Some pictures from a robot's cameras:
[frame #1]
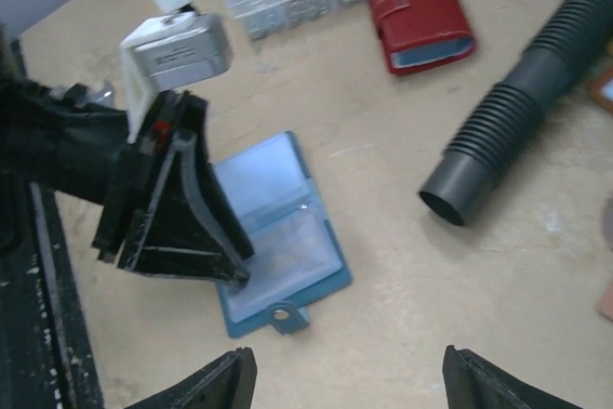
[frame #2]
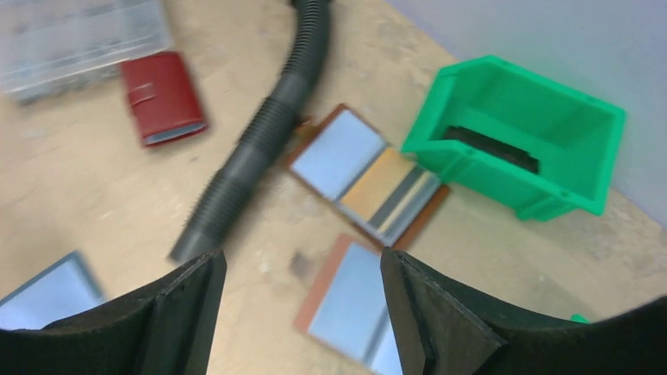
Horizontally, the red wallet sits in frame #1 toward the right.
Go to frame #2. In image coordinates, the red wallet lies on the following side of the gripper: left.
